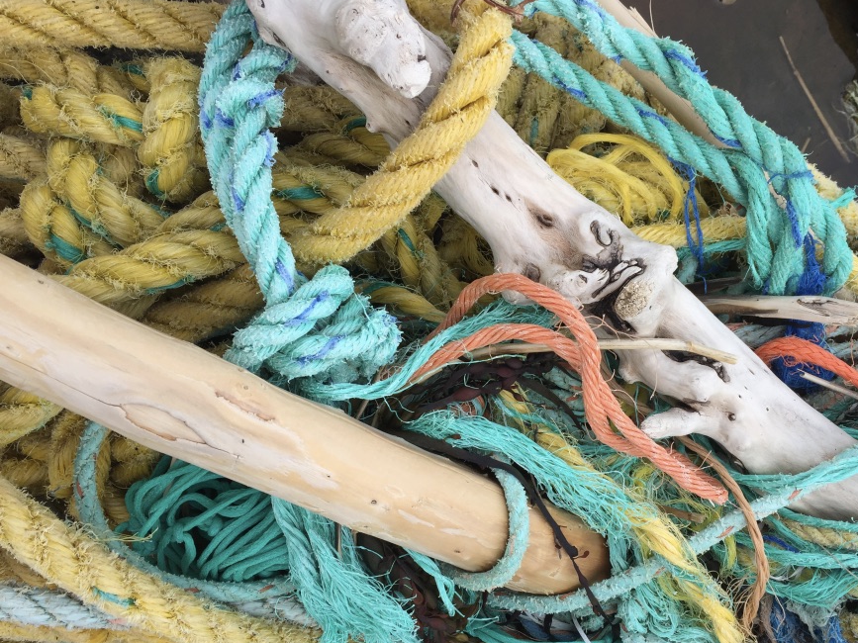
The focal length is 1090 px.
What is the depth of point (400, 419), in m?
0.995
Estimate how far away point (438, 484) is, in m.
0.932
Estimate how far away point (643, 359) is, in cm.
97.8
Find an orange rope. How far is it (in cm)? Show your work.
Position in the image: (582, 365)
Endpoints: (469, 286), (724, 499)
Size in pixels = √((724 − 469)² + (499 − 286)²) = 332 px
Real size ≈ 28.5 cm
Distance = focal length × real size / size in pixels = 1090 × 28.5 / 332 = 93.6 cm
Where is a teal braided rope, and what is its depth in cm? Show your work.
Position in the image: (256, 224)
Endpoints: (226, 11), (327, 378)
Size in pixels = √((327 − 226)² + (378 − 11)²) = 381 px
Real size ≈ 31.8 cm
Distance = focal length × real size / size in pixels = 1090 × 31.8 / 381 = 91.0 cm
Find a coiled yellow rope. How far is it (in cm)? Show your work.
Position in the image: (422, 147)
Endpoints: (323, 265), (511, 28)
Size in pixels = √((511 − 323)² + (265 − 28)²) = 303 px
Real size ≈ 24.6 cm
Distance = focal length × real size / size in pixels = 1090 × 24.6 / 303 = 88.5 cm
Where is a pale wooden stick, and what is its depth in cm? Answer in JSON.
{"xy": [790, 308], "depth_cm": 99.6}
